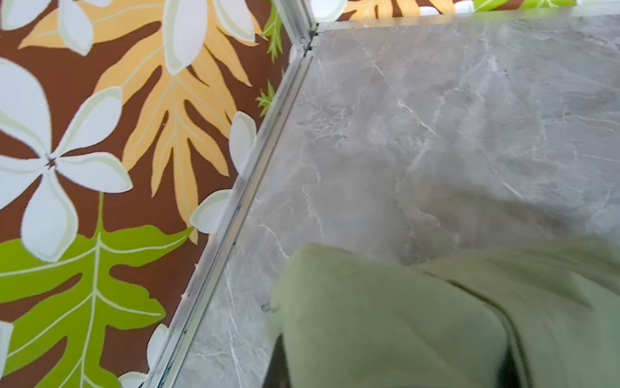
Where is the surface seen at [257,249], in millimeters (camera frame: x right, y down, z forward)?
(-57, 54, 381)

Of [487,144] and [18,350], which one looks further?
[487,144]

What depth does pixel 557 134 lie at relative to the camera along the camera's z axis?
1.082ft

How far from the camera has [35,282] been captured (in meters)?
0.275

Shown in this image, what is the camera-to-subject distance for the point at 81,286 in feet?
1.017

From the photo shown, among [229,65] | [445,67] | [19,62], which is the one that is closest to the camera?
[19,62]

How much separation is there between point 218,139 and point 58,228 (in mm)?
202

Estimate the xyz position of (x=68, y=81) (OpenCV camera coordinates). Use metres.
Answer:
(-0.193, -0.084, 0.266)

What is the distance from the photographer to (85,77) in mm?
277

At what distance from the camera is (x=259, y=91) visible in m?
0.503

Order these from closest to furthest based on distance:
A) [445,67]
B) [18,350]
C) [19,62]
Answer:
[19,62]
[18,350]
[445,67]

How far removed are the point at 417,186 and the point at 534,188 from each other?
0.099 metres

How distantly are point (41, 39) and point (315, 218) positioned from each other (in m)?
0.276

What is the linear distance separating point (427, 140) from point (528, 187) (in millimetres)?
101

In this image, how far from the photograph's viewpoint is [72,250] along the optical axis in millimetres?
296

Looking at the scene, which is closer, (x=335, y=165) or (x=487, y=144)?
(x=487, y=144)

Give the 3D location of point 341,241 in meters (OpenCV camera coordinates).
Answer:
(0.031, 0.042, 0.354)

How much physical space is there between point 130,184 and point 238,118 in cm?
17.9

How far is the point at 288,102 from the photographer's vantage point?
0.473 meters

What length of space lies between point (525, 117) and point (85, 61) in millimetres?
408

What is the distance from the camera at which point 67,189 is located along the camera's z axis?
282 mm

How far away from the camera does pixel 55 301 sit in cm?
29.2
